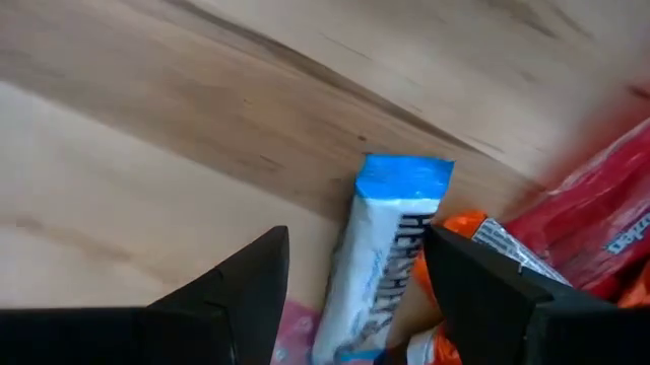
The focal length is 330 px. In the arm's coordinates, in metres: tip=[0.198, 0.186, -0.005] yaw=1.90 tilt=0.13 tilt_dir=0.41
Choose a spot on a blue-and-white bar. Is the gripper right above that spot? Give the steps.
Blue-and-white bar: pixel (381, 252)
Spot straight below the gripper: (363, 238)
Offset right in the picture ≈ 0.006 m
Offset up in the picture ≈ -0.002 m
Picture right, in the arm's axes = (cos(yaw), sin(yaw)) = (cos(1.90), sin(1.90)) = (-0.323, 0.946)
Picture up, in the arm's axes = (-sin(yaw), cos(yaw)) = (-0.946, -0.323)
Move = offset right × picture right + offset up × picture up = 0.006 × (-0.323, 0.946) + (-0.002) × (-0.946, -0.323) = (0.000, 0.006) m
Target = tip + move = (0.198, 0.186) + (0.000, 0.006) = (0.198, 0.192) m
Distance to move = √(0.000² + 0.006²) = 0.006 m
Lined up (within 0.02 m)? 0.006 < 0.02, so yes
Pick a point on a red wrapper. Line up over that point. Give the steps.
Red wrapper: pixel (588, 203)
Spot straight below the gripper: (363, 238)
Offset right in the picture ≈ 0.076 m
Offset up in the picture ≈ 0.010 m
Picture right, in the arm's axes = (cos(yaw), sin(yaw)) = (cos(1.90), sin(1.90)) = (-0.323, 0.946)
Picture up, in the arm's axes = (-sin(yaw), cos(yaw)) = (-0.946, -0.323)
Move = offset right × picture right + offset up × picture up = 0.076 × (-0.323, 0.946) + 0.010 × (-0.946, -0.323) = (-0.034, 0.069) m
Target = tip + move = (0.198, 0.186) + (-0.034, 0.069) = (0.164, 0.255) m
Distance to move = √((-0.034)² + 0.069²) = 0.077 m
Lined up to begin with (within 0.02 m)? 0.077 ≥ 0.02, so no
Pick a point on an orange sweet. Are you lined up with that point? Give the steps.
Orange sweet: pixel (465, 223)
Spot straight below the gripper: (363, 238)
Offset right in the picture ≈ 0.036 m
Offset up in the picture ≈ 0.003 m
Picture right, in the arm's axes = (cos(yaw), sin(yaw)) = (cos(1.90), sin(1.90)) = (-0.323, 0.946)
Picture up, in the arm's axes = (-sin(yaw), cos(yaw)) = (-0.946, -0.323)
Move = offset right × picture right + offset up × picture up = 0.036 × (-0.323, 0.946) + 0.003 × (-0.946, -0.323) = (-0.014, 0.033) m
Target = tip + move = (0.198, 0.186) + (-0.014, 0.033) = (0.184, 0.219) m
Distance to move = √((-0.014)² + 0.033²) = 0.036 m
Lined up (within 0.02 m)? 0.036 ≥ 0.02, so no
